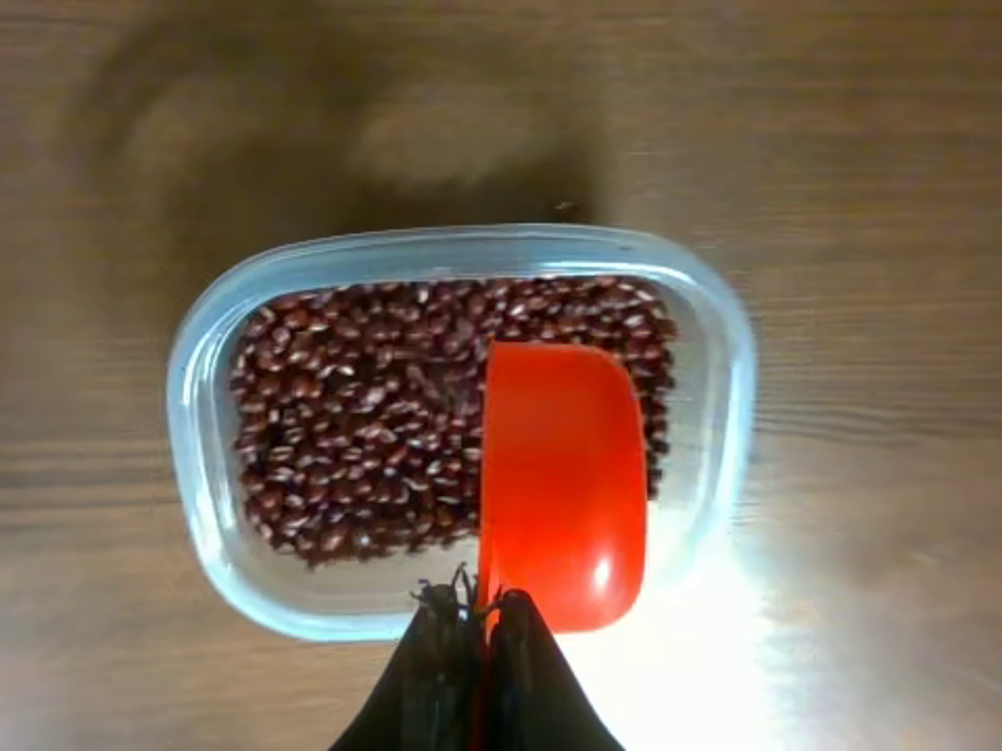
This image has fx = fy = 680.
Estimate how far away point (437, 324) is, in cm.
20.2
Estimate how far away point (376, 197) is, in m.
0.232
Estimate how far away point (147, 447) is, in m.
0.250
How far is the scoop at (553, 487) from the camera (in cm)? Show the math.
Real span ≈ 2.8 cm
Endpoints: (483, 485), (646, 490)
Span in pixels = √((646 − 483)² + (490 − 485)²) = 163 px
Distance = focal length × real span ÷ span in pixels = 680 × 2.8 ÷ 163 = 11.7 cm
